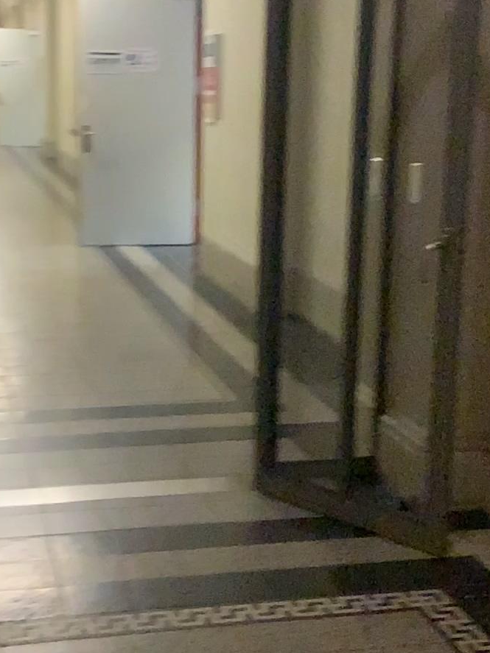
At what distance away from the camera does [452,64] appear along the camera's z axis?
358 centimetres

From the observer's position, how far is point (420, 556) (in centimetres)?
386

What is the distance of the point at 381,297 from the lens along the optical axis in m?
4.49

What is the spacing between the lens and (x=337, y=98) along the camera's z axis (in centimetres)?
485

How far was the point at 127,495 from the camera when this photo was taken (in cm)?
430

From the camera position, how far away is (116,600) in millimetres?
3463

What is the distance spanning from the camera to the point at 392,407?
4.46m

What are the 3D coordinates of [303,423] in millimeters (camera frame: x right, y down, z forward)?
(220, 364, 4441)

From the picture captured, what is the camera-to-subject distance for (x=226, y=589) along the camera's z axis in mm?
3564

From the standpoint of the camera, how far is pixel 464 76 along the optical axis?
358cm
